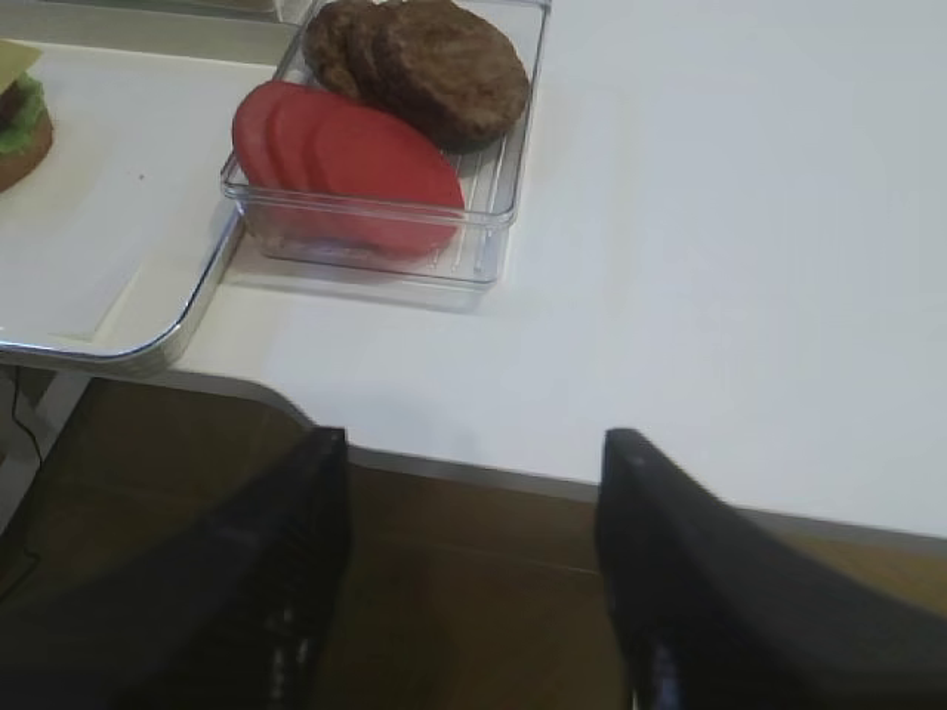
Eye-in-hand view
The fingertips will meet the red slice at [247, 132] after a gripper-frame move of 10.4 centimetres to the left, 3.1 centimetres up and 24.1 centimetres forward.
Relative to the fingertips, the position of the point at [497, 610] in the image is lower.
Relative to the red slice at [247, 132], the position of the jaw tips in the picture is lower.
